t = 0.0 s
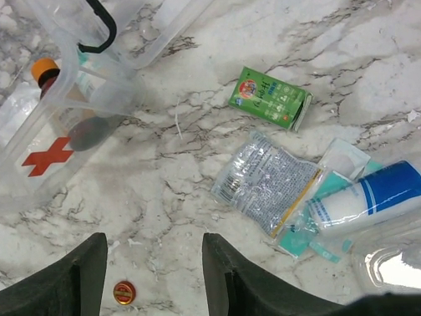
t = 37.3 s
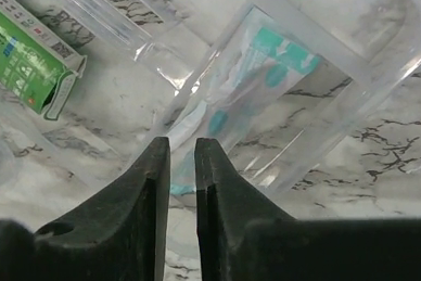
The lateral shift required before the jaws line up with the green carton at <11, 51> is 78 mm left.
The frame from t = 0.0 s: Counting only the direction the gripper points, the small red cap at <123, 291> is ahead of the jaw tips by 73 mm.
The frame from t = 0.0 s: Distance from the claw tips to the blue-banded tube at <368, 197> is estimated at 172 mm.
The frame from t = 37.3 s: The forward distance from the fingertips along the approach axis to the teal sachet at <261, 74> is 31 mm.
